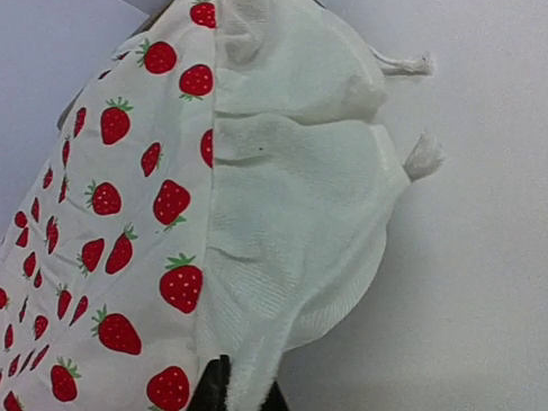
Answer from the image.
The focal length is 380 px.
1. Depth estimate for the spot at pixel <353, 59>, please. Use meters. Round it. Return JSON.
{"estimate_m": 0.16}
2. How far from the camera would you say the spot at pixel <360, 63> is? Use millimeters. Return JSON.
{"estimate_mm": 156}
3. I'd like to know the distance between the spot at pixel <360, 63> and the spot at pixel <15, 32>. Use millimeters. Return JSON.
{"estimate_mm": 693}
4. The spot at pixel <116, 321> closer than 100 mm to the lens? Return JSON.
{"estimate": false}
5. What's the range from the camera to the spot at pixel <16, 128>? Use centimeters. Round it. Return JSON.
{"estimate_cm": 53}
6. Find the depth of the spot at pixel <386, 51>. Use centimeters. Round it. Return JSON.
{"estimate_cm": 29}
